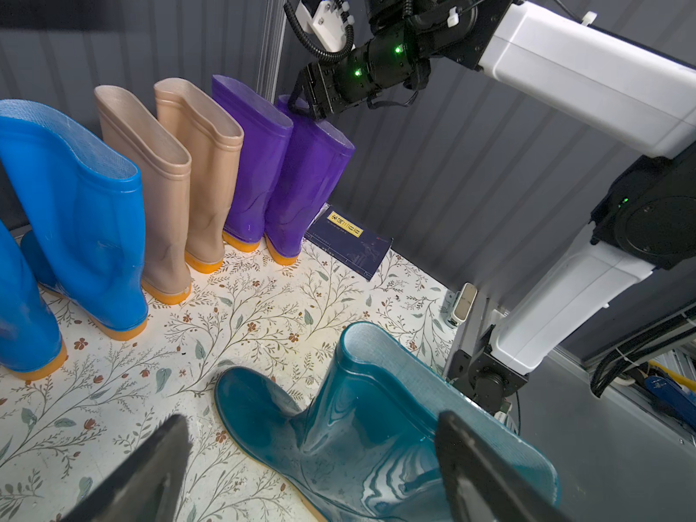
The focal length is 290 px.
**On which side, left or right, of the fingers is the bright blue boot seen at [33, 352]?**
The bright blue boot seen at [33, 352]? left.

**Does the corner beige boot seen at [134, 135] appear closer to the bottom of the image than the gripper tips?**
No.

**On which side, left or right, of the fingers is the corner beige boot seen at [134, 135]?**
The corner beige boot seen at [134, 135]? left.

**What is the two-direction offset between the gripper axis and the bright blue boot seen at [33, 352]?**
Go 32.2 centimeters to the left and 15.5 centimeters down.

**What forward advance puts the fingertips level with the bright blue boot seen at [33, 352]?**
That'd be 19.6 centimeters.

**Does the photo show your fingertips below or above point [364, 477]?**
The fingertips appear above point [364, 477] in the photo.

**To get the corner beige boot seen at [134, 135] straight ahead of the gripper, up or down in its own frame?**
Go up.

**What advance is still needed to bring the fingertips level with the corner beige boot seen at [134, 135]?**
27.3 centimeters in the pointing direction.

